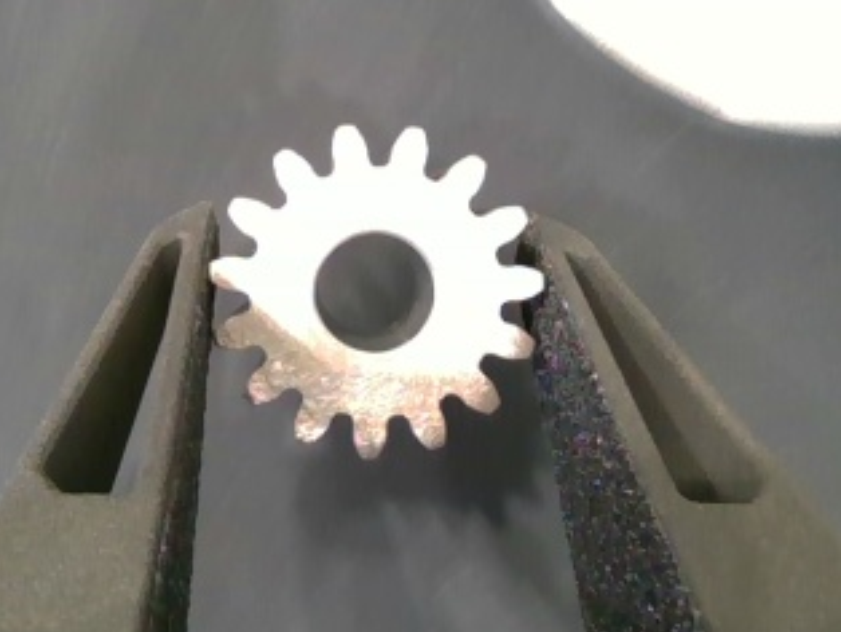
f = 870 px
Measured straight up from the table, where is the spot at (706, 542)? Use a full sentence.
Relative to the table, the height of the spot at (706, 542) is 93 millimeters.
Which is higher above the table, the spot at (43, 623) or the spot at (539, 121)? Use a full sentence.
The one that's higher is the spot at (43, 623).
